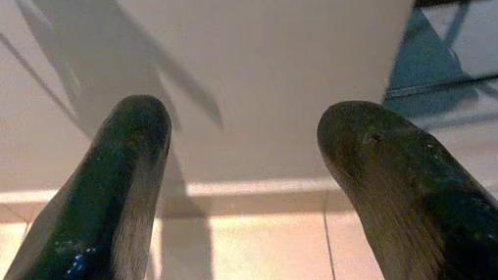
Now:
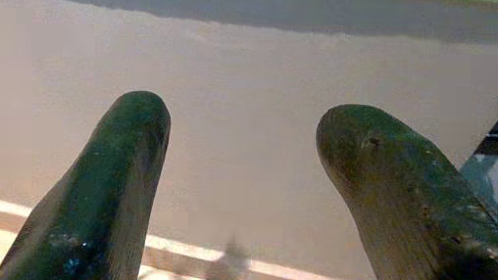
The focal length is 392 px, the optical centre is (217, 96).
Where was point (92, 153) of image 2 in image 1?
on the gripper
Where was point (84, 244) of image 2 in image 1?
on the gripper
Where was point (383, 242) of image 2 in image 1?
on the gripper
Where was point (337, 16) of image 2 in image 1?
out of view
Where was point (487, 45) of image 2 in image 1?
out of view
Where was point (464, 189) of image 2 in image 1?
on the gripper
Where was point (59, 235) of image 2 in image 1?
on the gripper
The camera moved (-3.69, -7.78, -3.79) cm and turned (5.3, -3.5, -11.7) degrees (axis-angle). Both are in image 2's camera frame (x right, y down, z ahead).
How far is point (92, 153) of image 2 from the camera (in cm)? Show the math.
In image 1: it moves with the camera, so can't triangulate
Depth: about 7.1 cm
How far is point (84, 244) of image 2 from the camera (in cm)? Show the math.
In image 1: it moves with the camera, so can't triangulate
Depth: about 5.6 cm
